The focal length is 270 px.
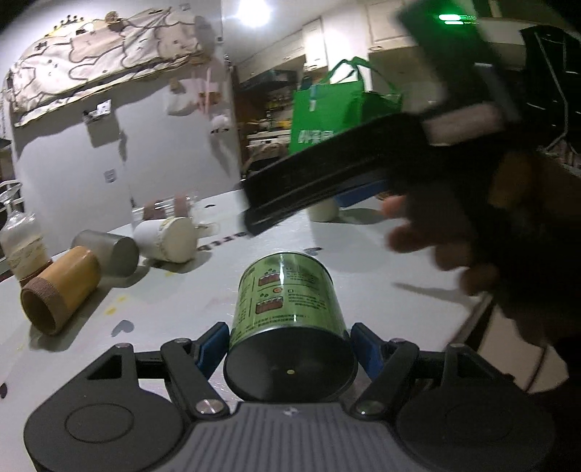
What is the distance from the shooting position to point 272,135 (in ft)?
9.160

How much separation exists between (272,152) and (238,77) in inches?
100.15

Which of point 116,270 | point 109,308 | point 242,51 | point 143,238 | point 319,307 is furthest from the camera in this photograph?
point 242,51

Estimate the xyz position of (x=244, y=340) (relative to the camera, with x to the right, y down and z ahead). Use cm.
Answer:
(-1.9, 3.3, 11.3)

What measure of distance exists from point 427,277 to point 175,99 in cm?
130.9

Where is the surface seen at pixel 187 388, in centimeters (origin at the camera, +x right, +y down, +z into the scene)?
(-2.9, 3.5, 6.8)

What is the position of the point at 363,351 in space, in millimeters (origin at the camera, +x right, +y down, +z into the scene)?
(34, 40, 117)

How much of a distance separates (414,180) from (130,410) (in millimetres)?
133

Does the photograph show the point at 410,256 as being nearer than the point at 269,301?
No

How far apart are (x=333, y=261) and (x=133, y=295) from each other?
10.16 inches

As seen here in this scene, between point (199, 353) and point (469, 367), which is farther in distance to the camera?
point (199, 353)

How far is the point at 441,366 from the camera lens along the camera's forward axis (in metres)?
0.082

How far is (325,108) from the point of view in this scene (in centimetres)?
56.2

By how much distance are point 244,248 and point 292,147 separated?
1.580 feet

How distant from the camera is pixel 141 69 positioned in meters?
0.850

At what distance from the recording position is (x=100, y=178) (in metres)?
0.972

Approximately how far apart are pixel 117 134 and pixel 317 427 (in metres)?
1.348

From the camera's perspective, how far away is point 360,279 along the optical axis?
28.6 cm

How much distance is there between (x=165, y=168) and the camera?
1.145 metres

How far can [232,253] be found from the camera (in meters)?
0.381

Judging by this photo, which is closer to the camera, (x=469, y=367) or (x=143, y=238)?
(x=469, y=367)

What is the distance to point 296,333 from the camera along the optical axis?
0.368ft

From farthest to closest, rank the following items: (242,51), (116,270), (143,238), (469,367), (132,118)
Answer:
(242,51)
(132,118)
(143,238)
(116,270)
(469,367)
